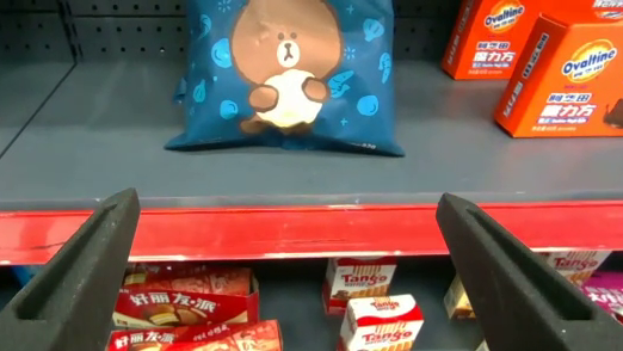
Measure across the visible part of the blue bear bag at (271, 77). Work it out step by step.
Real span ≈ 17.6 cm
Edges: (185, 77), (393, 77)
Span in pixels = 393 − 185 = 208 px
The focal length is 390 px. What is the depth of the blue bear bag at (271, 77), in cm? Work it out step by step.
Depth = focal length × real span ÷ span in pixels = 390 × 17.6 ÷ 208 = 33.0 cm
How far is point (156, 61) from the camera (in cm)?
50.0
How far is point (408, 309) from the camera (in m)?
0.557
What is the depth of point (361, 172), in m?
0.331
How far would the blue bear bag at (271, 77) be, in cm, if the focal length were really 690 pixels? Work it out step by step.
Depth = focal length × real span ÷ span in pixels = 690 × 17.6 ÷ 208 = 58.4 cm
